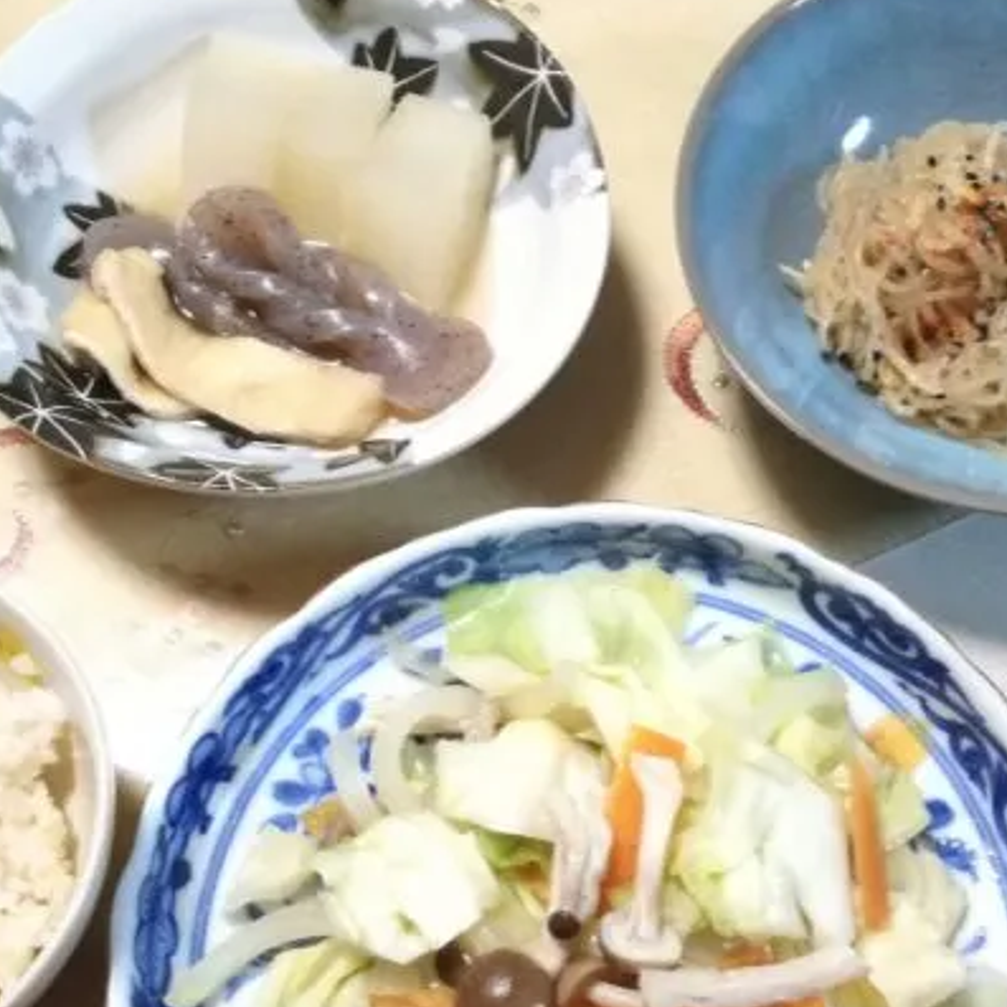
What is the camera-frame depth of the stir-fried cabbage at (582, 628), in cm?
39.4
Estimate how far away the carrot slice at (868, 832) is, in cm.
37.4
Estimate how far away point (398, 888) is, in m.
0.357
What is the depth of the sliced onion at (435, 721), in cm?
38.6
